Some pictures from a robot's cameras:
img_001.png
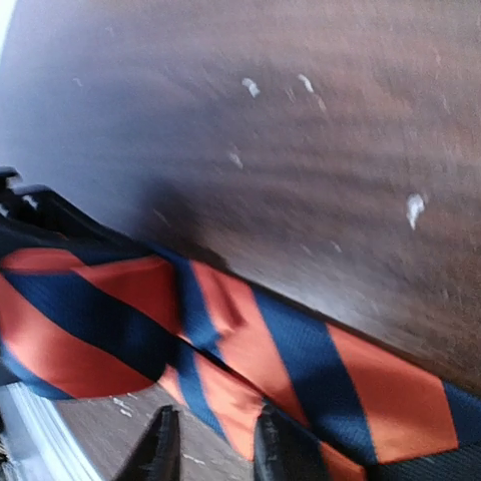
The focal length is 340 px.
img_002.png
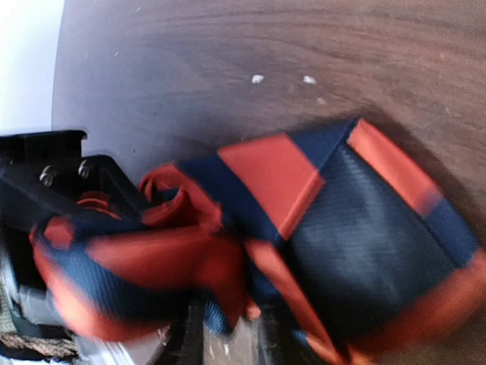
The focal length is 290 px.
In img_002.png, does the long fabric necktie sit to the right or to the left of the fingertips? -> right
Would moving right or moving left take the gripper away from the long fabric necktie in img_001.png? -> right
